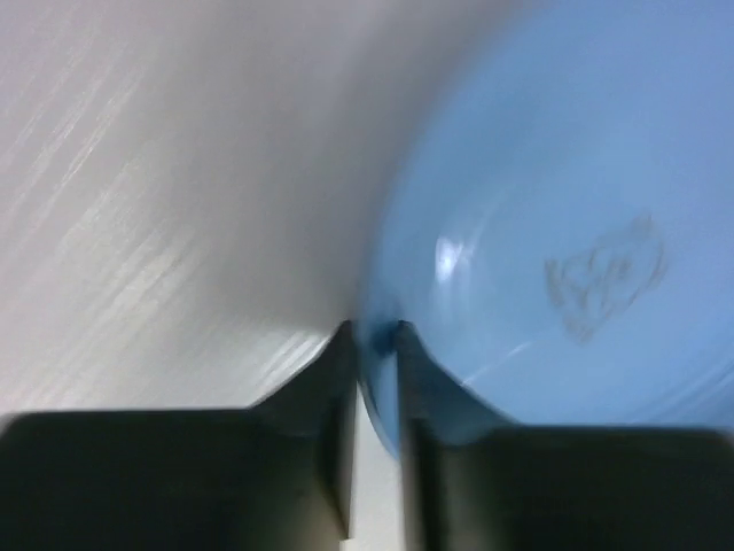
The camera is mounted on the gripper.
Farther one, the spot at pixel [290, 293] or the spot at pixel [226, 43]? spot at pixel [290, 293]
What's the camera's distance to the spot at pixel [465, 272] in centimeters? 13.9
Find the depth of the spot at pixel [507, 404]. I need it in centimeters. 16.9
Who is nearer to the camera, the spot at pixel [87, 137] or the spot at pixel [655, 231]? spot at pixel [87, 137]
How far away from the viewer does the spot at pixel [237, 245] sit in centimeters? 13.3
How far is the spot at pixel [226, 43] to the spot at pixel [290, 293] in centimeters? 7.2
